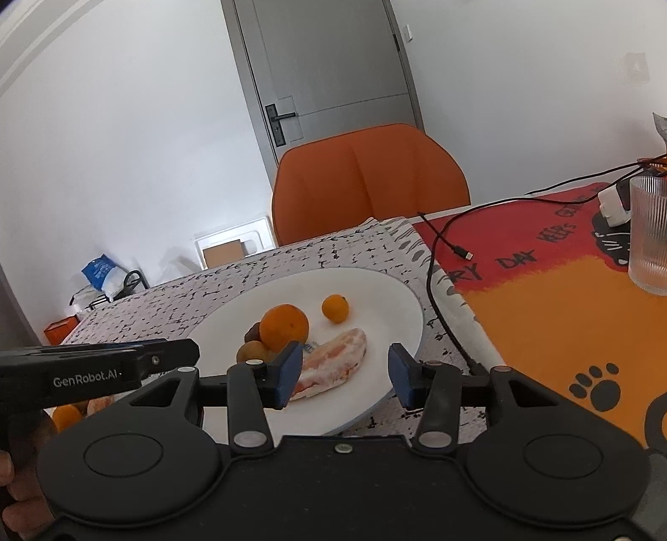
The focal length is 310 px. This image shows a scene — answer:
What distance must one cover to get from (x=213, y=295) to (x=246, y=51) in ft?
4.994

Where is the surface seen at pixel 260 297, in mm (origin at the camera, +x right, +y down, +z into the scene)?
(-72, 27, 309)

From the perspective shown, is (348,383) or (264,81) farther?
(264,81)

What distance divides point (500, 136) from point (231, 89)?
1.322m

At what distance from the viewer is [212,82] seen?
138.6 cm

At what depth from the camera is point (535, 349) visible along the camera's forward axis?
0.198 m

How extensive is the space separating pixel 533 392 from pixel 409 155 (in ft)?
2.482

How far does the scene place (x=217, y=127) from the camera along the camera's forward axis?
4.902 ft

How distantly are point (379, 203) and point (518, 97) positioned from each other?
54.7 centimetres

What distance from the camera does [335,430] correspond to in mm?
144

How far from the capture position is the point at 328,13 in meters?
1.268

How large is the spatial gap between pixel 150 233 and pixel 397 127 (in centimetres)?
160.0

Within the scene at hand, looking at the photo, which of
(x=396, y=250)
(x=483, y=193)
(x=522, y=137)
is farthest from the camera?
(x=483, y=193)

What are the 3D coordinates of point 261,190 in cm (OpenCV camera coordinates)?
(-39.2, -43.5, 165.4)

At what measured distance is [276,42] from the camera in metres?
1.318

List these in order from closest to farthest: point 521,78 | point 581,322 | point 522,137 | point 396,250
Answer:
point 581,322, point 396,250, point 521,78, point 522,137

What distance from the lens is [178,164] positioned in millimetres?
1551

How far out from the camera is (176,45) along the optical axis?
1261 mm

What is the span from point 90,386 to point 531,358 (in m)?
0.263

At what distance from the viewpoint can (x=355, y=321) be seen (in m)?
0.266

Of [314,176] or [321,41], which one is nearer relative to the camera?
[314,176]

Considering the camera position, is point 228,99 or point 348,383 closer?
point 348,383

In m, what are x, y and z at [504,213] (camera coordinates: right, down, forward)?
(0.265, -0.089, 0.435)
